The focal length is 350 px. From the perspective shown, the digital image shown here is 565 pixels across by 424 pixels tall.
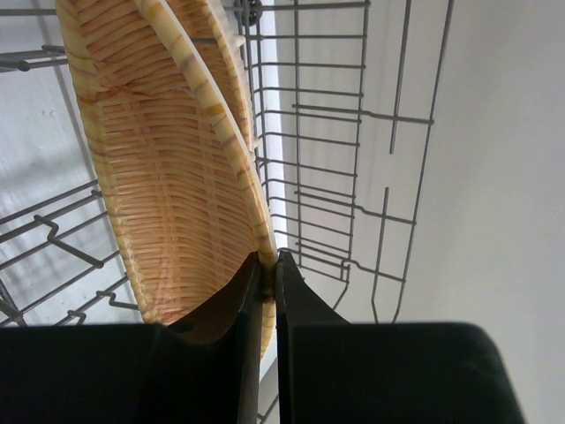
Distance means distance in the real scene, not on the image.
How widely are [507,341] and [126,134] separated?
26.27 inches

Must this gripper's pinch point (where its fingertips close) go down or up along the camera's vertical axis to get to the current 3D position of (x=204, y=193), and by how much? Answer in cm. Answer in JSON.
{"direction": "up", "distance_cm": 2.9}

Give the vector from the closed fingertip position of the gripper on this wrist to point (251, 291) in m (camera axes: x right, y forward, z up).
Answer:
(-0.004, -0.050, -0.003)

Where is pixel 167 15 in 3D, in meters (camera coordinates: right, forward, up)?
(-0.035, 0.102, 0.059)

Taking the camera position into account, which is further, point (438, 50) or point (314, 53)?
point (314, 53)

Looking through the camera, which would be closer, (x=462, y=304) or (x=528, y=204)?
(x=528, y=204)

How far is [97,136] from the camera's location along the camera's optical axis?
0.16 m

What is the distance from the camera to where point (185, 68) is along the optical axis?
105mm

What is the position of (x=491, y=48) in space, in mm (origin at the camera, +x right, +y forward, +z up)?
(238, 397, 191)

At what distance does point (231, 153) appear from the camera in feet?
0.39

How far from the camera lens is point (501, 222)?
49.0cm

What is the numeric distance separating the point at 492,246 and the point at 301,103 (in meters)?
0.36

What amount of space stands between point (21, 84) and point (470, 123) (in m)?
0.47

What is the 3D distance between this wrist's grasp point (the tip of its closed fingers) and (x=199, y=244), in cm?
5.1

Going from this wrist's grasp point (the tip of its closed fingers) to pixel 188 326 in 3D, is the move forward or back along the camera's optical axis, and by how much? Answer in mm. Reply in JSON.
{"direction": "back", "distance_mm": 77}

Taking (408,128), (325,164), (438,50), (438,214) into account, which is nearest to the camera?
(438,50)

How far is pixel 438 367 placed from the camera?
1.20 inches

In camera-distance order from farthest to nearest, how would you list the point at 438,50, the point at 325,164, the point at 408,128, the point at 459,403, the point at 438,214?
1. the point at 325,164
2. the point at 438,214
3. the point at 408,128
4. the point at 438,50
5. the point at 459,403

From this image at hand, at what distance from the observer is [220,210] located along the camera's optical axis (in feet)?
0.54

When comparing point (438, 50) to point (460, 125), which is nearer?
point (438, 50)

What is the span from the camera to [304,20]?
0.48 metres

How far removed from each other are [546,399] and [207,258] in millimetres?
718

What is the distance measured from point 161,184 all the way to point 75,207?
0.481 ft

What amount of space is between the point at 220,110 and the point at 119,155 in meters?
0.08

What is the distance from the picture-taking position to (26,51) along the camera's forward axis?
0.22 metres

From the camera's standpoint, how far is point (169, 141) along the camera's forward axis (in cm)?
16.4

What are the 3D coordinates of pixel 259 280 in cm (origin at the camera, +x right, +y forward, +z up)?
(-0.8, 10.7, -2.0)
